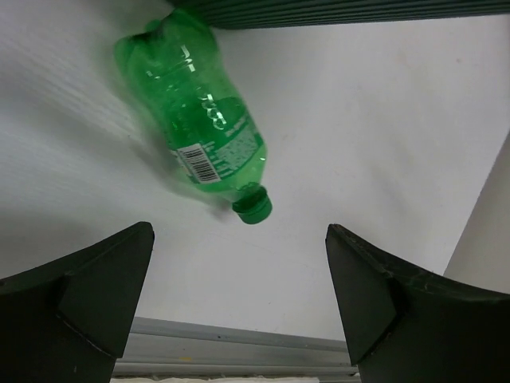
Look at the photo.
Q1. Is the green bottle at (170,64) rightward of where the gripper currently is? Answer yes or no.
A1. No

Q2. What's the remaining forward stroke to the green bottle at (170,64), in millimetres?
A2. Looks like 81 mm.

